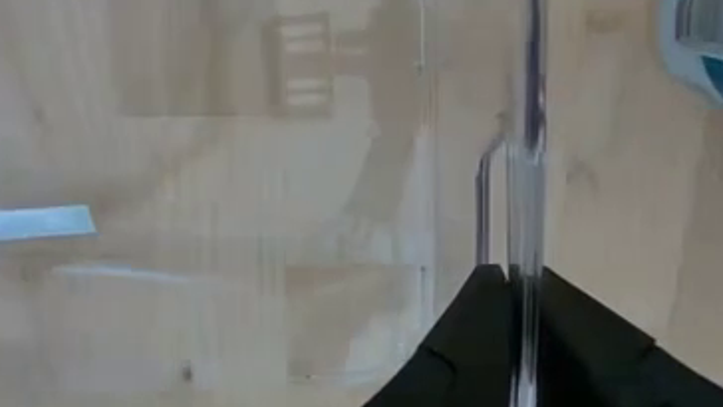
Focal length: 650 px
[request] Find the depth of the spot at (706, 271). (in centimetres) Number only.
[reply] 22.2
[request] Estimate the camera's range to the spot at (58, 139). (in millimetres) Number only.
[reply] 202
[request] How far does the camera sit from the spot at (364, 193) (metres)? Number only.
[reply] 0.209
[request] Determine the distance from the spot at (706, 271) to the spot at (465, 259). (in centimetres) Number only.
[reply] 9.1
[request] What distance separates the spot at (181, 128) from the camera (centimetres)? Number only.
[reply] 20.2
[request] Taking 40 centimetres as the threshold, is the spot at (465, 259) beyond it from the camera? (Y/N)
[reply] N
